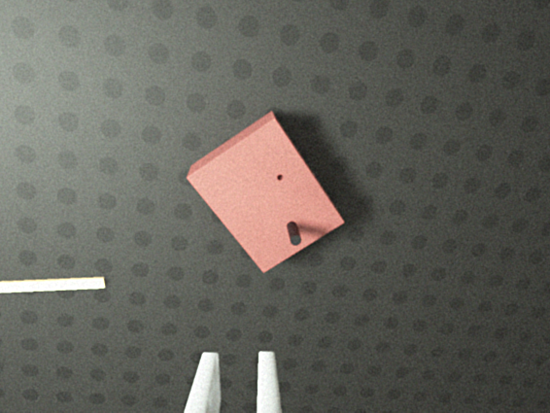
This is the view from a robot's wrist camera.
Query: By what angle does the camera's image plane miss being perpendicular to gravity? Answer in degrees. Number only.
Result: 24
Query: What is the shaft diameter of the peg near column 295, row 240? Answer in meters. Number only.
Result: 0.009
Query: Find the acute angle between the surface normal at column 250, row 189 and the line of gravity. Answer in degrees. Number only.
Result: 0
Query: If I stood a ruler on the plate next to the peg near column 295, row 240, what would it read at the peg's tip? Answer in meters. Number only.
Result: 0.025
